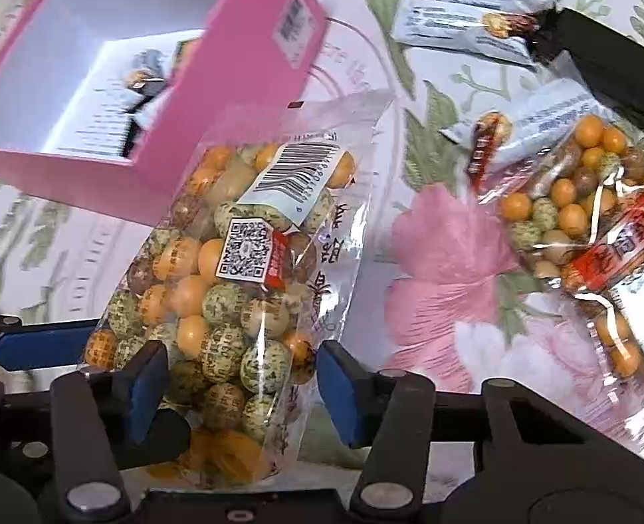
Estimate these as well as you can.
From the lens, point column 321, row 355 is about 13cm away.
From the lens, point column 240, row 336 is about 14cm away.
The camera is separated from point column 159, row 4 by 38cm.
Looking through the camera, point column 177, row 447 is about 13cm away.
